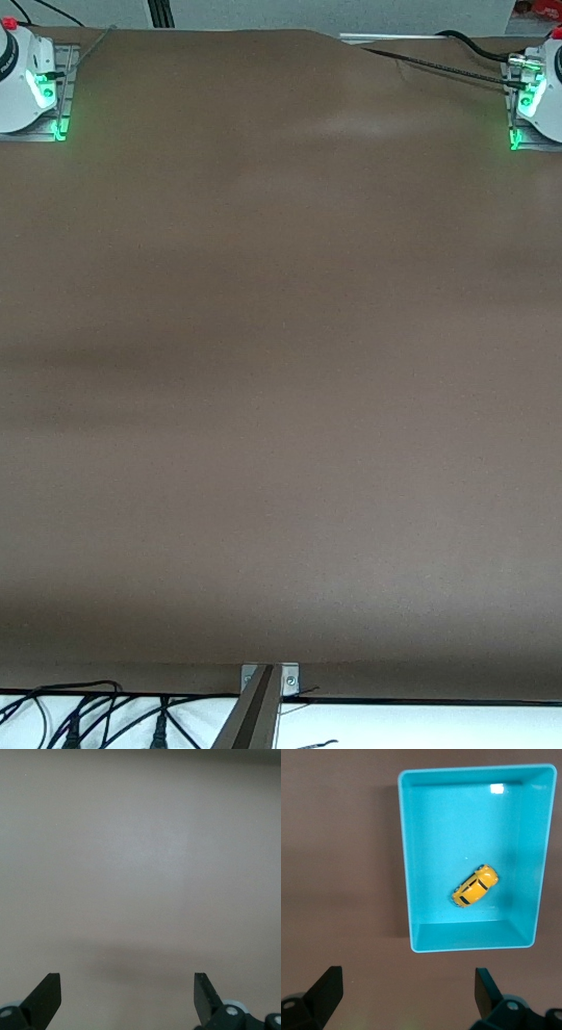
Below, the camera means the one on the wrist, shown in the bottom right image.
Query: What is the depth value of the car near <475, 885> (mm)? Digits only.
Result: 469
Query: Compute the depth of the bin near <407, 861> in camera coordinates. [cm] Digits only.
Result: 38.3
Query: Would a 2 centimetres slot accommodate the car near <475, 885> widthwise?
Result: no
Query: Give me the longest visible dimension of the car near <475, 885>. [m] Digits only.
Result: 0.108
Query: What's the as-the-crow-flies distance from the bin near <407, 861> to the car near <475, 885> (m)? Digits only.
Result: 0.164
